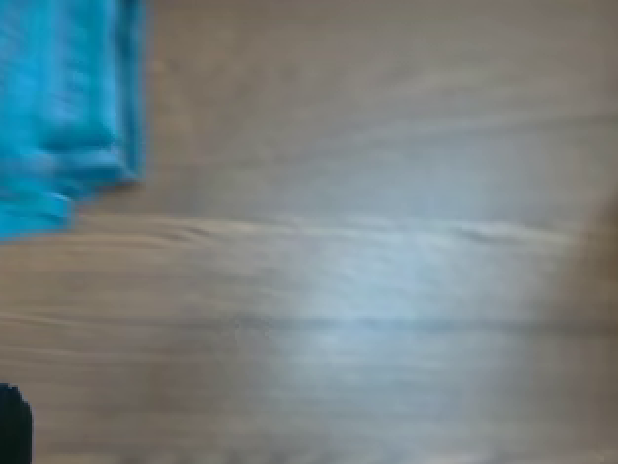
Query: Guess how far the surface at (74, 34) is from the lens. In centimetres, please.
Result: Around 42.5 centimetres.
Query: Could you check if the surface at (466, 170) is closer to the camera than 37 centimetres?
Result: no
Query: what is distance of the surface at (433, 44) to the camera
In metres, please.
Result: Roughly 0.505 metres from the viewpoint.
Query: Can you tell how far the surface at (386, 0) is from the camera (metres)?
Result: Roughly 0.511 metres from the viewpoint.
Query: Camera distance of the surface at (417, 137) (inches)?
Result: Approximately 19.3 inches.
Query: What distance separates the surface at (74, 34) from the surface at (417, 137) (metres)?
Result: approx 0.255 metres
